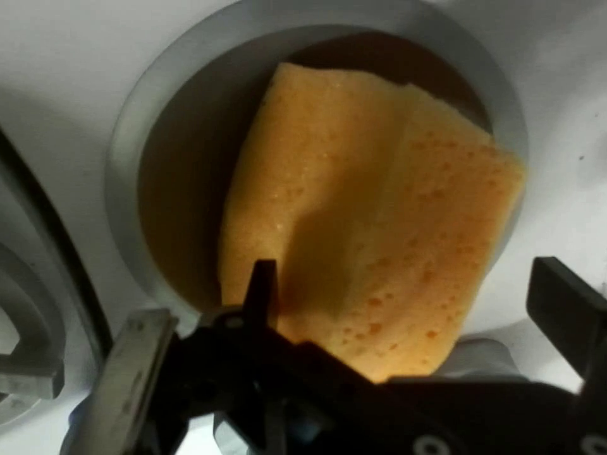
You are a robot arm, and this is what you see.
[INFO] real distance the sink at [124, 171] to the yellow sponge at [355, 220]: 0.090 m
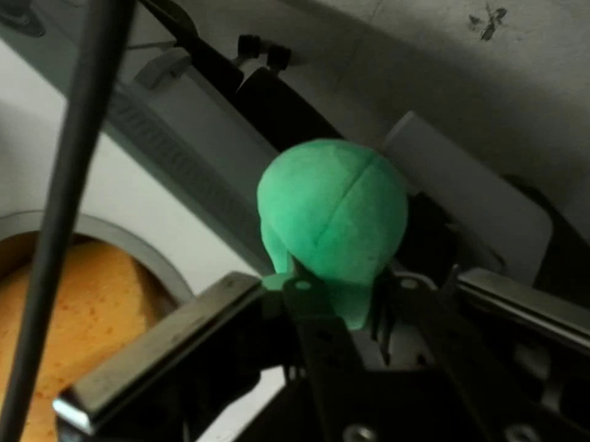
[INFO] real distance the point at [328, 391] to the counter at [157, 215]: 0.178 m
